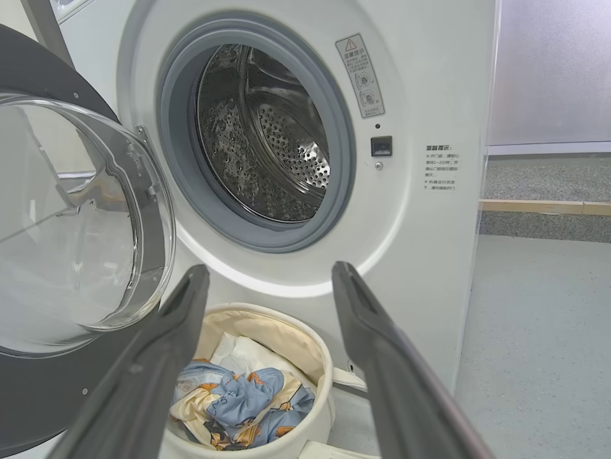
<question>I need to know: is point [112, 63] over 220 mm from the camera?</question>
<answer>yes</answer>
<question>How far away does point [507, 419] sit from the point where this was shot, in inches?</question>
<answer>21.0 in</answer>
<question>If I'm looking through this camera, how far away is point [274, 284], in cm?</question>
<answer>55.1 cm</answer>
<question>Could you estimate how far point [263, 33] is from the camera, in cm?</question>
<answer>33.8 cm</answer>
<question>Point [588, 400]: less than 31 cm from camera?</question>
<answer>no</answer>
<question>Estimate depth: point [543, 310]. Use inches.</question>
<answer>28.4 in</answer>
